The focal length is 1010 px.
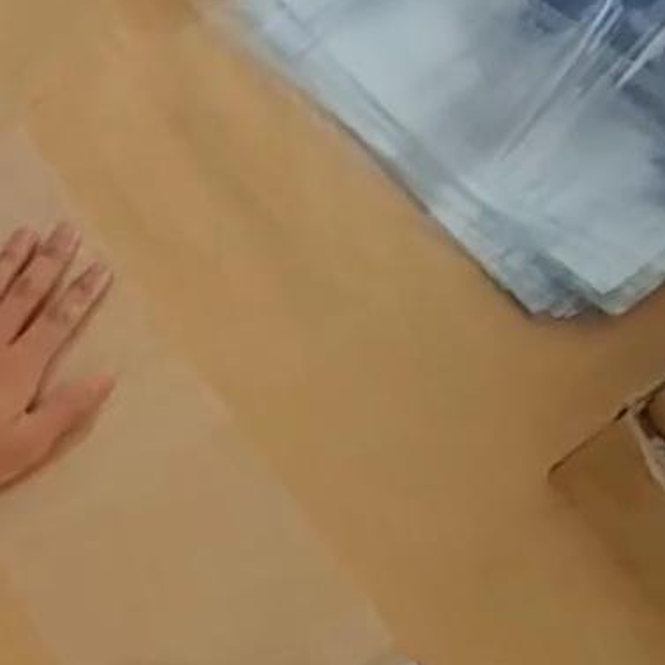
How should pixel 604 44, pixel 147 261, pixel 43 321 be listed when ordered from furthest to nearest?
pixel 604 44 → pixel 147 261 → pixel 43 321

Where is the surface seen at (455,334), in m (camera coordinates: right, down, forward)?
(0.067, 0.003, 0.579)

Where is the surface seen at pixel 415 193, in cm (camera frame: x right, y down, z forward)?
(4.5, -7.8, 59.7)

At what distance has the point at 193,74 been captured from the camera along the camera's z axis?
1.999 feet

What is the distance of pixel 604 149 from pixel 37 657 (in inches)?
16.62

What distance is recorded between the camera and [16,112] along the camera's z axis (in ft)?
1.922

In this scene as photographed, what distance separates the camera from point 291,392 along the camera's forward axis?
59.0 centimetres

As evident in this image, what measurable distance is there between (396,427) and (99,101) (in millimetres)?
258

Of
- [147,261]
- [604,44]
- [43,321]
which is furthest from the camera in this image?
[604,44]

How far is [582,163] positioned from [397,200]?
0.343 ft

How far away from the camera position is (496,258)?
1.922 feet

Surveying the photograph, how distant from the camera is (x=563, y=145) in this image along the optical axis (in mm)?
607

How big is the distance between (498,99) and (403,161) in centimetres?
6.8

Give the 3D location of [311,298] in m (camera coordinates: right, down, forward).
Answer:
(-0.014, -0.018, 0.591)

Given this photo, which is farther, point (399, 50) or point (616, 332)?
point (399, 50)

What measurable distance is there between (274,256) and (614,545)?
24.2 cm

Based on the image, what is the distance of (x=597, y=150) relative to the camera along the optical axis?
60.9cm

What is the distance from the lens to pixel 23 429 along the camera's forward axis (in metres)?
0.502

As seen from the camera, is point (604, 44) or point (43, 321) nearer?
point (43, 321)

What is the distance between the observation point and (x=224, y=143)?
0.602 metres

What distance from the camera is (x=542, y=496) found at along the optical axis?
55.1 cm

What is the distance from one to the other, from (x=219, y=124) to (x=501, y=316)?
0.198m
